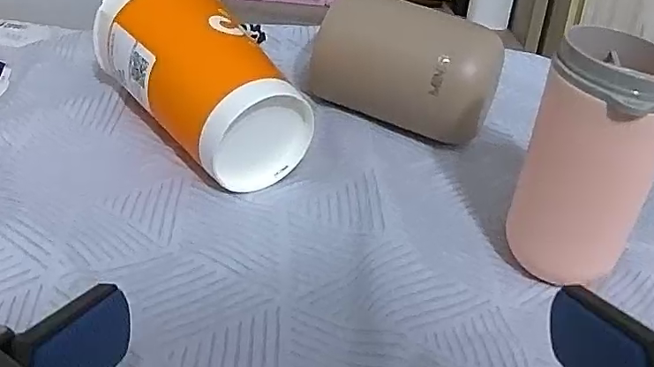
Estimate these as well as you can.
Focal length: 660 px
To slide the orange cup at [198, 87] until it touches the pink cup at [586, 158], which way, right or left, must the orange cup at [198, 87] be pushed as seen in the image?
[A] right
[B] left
A
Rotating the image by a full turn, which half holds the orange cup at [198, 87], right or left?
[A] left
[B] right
A
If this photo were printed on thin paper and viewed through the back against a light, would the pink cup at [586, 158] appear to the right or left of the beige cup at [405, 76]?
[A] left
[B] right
A
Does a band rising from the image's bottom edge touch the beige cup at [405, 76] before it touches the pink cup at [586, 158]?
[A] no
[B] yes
A
